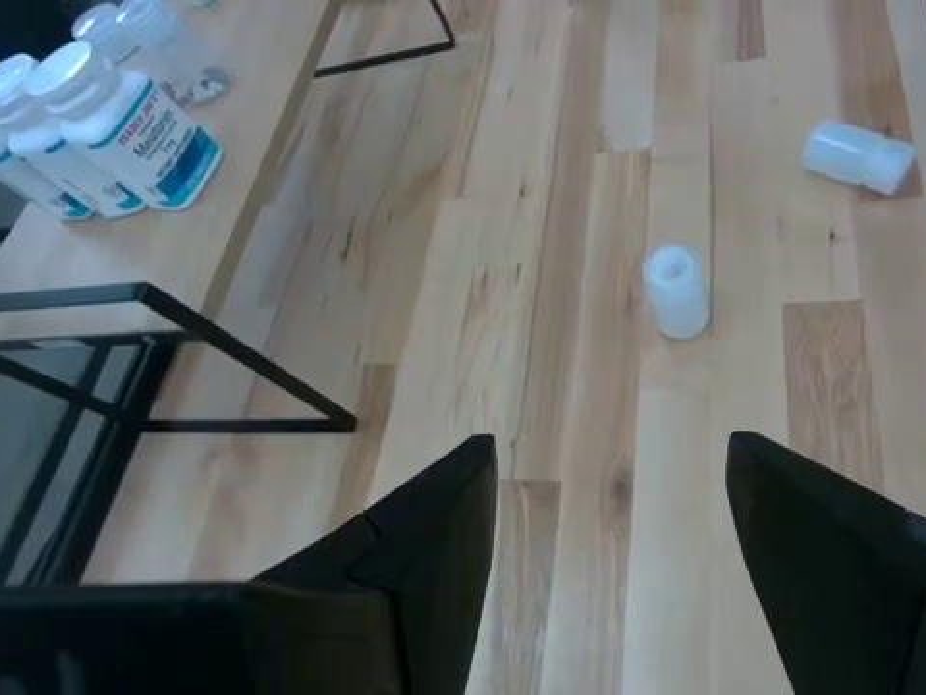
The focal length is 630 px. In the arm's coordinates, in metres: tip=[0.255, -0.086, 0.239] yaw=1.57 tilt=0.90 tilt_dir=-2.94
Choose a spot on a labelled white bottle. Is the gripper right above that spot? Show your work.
Labelled white bottle: pixel (0, 99)
Where the gripper would land: (700, 627)
Error right in the image ≈ -0.310 m
Error up in the image ≈ 0.234 m
Image right, in the arm's axes = (cos(yaw), sin(yaw)) = (cos(1.57), sin(1.57)) = (0.001, 1.000)
Image up, in the arm's axes = (-sin(yaw), cos(yaw)) = (-1.000, 0.001)
Move = error right × image right + error up × image up = -0.310 × (0.001, 1.000) + 0.234 × (-1.000, 0.001) = (-0.234, -0.310) m
Target = tip + move = (0.255, -0.086) + (-0.234, -0.310) = (0.021, -0.396) m
Distance to move = √((-0.234)² + (-0.310)²) = 0.388 m
Lined up (within 0.02 m)? 0.388 ≥ 0.02, so no
